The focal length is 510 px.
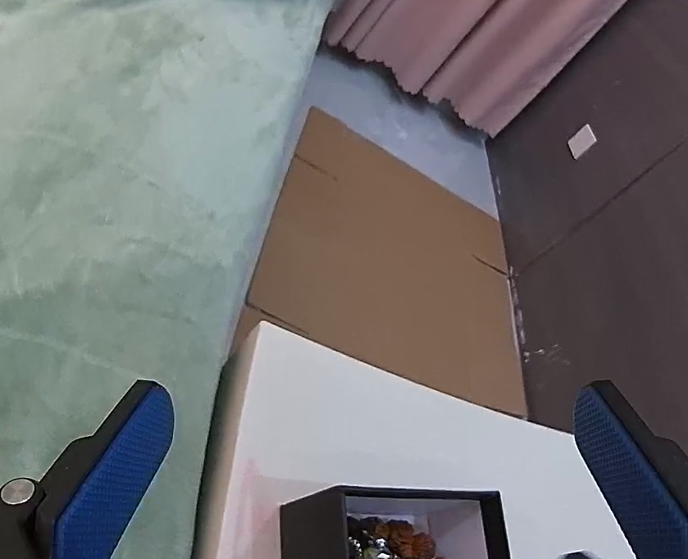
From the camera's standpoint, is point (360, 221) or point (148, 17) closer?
point (148, 17)

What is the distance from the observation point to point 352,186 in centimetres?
121.0

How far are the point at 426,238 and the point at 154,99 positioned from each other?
0.975 meters

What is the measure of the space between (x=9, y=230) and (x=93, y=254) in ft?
0.171

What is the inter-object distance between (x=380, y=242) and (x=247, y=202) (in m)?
0.811

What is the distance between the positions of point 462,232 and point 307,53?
91.3 cm

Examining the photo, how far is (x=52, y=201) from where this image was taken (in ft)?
0.853

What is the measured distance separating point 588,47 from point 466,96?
0.468 metres

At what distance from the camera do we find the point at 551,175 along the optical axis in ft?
4.514

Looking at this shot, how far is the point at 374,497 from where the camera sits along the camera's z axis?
0.224 meters

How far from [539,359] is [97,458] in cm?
118.4

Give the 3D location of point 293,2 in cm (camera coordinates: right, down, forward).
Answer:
(-7.1, -36.5, 59.8)

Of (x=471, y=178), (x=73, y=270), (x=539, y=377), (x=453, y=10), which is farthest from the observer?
(x=471, y=178)

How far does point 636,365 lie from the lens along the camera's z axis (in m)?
0.882

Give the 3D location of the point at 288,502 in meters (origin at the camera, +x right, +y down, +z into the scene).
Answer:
(-0.030, 0.119, 0.248)

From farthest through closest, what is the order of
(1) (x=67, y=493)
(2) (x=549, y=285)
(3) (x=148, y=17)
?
(2) (x=549, y=285) → (3) (x=148, y=17) → (1) (x=67, y=493)

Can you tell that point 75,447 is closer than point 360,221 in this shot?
Yes

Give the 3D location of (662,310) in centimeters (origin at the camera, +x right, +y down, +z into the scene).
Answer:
(64.0, 7.3, 87.4)

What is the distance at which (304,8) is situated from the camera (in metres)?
0.599

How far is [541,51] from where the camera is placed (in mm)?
1405

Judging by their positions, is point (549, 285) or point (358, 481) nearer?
point (358, 481)

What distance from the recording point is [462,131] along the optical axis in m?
1.757

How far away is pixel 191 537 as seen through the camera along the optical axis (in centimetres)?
22.0
